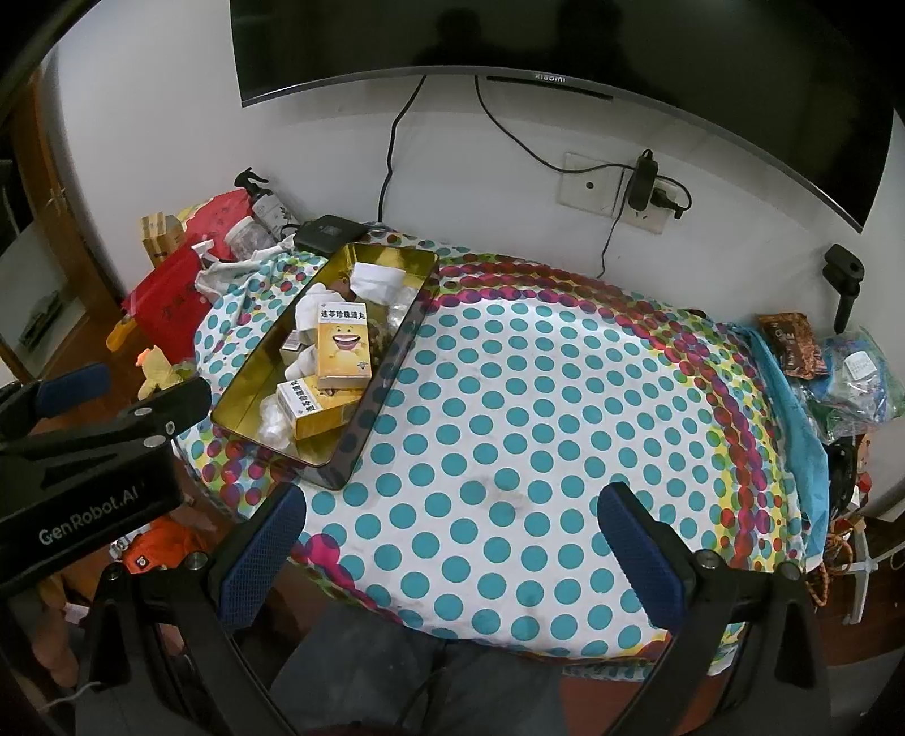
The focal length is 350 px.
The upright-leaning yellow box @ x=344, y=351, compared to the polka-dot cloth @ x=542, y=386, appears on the left side in the image.
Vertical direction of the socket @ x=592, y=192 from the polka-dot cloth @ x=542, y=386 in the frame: up
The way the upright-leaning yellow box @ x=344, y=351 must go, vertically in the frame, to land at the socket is up.
